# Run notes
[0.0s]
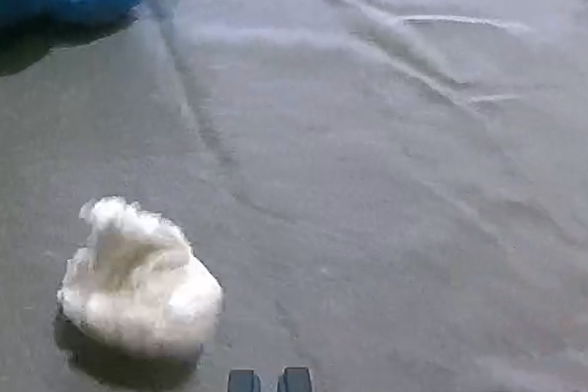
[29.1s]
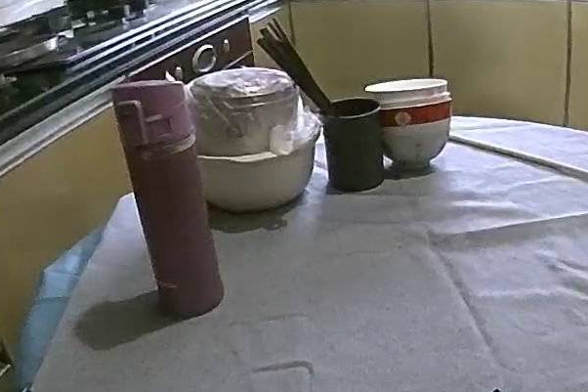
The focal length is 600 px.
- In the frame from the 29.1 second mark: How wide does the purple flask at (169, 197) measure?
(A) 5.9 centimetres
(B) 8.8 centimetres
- A
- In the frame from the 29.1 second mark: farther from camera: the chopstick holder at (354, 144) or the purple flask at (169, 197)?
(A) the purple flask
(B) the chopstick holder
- B
